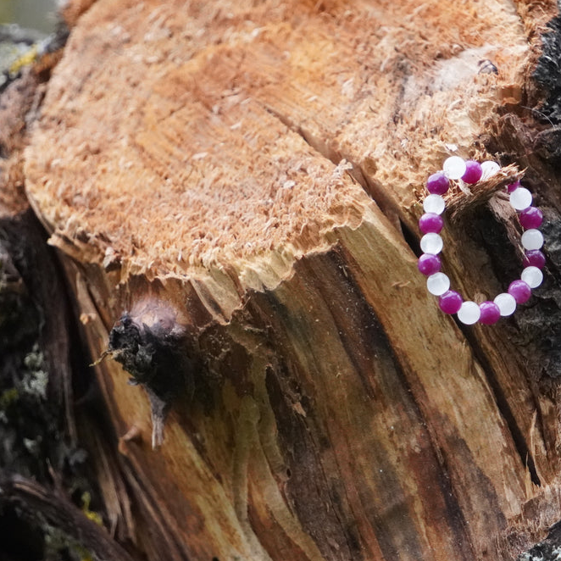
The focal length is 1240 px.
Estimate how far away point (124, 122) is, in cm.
21.5
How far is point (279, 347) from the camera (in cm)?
19.1
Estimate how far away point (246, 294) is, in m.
0.189
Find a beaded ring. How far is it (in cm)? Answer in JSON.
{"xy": [436, 244], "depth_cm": 18.4}
